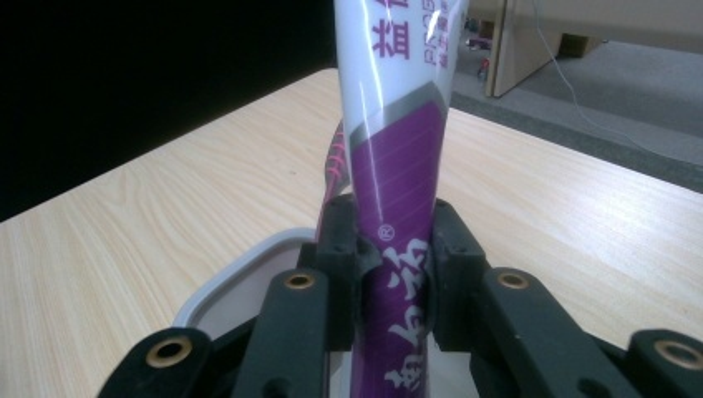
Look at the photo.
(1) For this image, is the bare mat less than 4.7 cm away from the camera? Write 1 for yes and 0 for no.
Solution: No bare mat in view
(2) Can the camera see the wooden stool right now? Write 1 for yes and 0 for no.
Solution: 0
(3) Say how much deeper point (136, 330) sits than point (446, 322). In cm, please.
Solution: About 19.3 cm
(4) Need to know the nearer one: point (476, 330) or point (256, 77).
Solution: Point (476, 330)
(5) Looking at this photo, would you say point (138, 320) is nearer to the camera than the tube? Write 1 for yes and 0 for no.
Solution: 0
